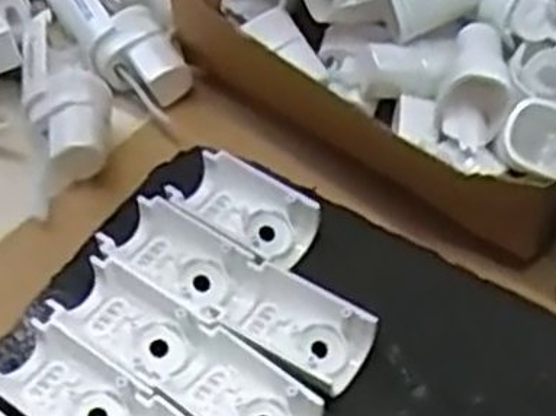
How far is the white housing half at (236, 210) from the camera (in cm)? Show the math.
Endpoints: (202, 158), (317, 234)
Physical size ≈ 5.9 cm
Size in the image = √((317 - 202)² + (234 - 158)²) = 138 px
Focal length ≈ 950 px
Depth = focal length × physical size / size in the image = 950 × 5.9 / 138 = 40.6 cm
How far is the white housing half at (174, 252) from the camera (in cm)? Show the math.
Endpoints: (136, 225), (253, 302)
Physical size ≈ 5.7 cm
Size in the image = √((253 - 136)² + (302 - 225)²) = 140 px
Depth = focal length × physical size / size in the image = 950 × 5.7 / 140 = 38.7 cm
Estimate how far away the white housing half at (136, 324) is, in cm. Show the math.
Endpoints: (88, 292), (200, 369)
Physical size ≈ 5.3 cm
Size in the image = √((200 - 88)² + (369 - 292)²) = 136 px
Depth = focal length × physical size / size in the image = 950 × 5.3 / 136 = 37.0 cm
